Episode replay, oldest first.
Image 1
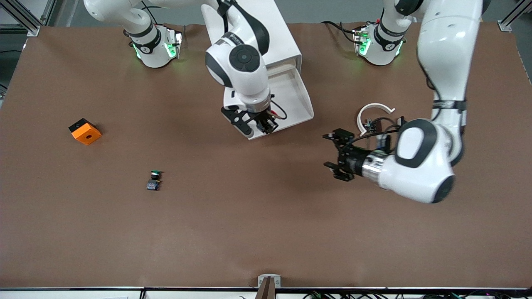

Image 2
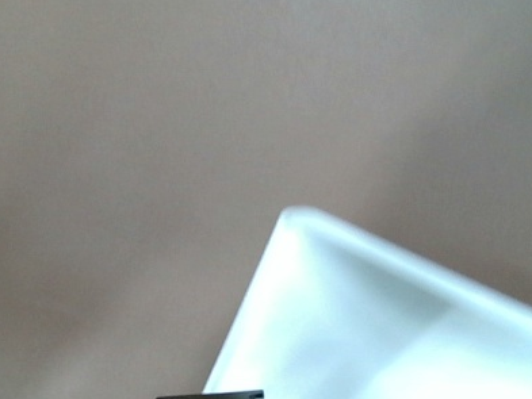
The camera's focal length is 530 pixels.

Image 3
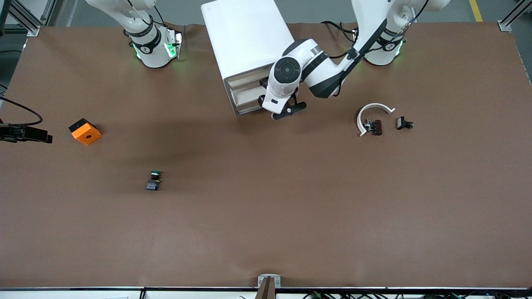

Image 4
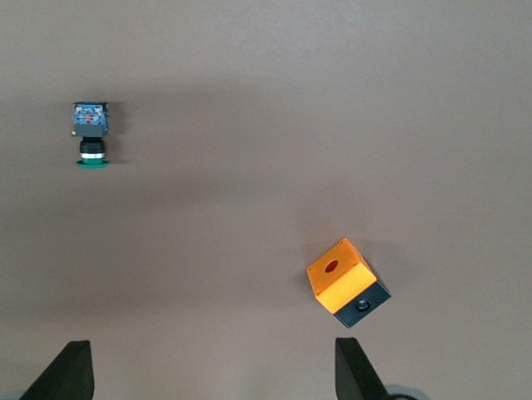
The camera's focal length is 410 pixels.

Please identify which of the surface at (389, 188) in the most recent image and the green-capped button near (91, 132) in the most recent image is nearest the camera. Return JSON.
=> {"answer": "green-capped button near (91, 132) in the most recent image"}
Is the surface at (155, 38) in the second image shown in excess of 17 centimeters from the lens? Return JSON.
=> {"answer": true}
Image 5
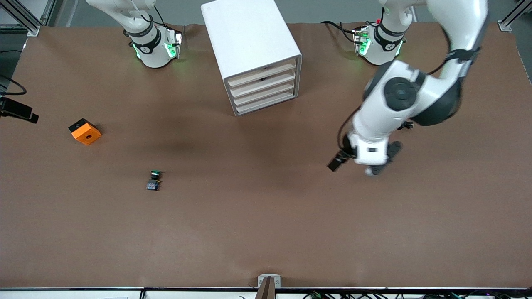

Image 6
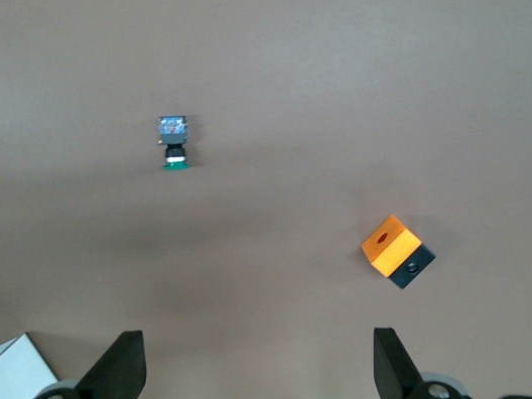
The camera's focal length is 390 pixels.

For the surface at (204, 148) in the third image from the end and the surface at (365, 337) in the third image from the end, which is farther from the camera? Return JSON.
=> {"answer": "surface at (365, 337) in the third image from the end"}
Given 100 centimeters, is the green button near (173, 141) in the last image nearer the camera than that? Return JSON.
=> {"answer": true}
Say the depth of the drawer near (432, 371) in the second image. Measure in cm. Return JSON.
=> {"answer_cm": 30.9}
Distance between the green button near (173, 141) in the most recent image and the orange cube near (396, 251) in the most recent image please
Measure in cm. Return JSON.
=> {"answer_cm": 35.5}
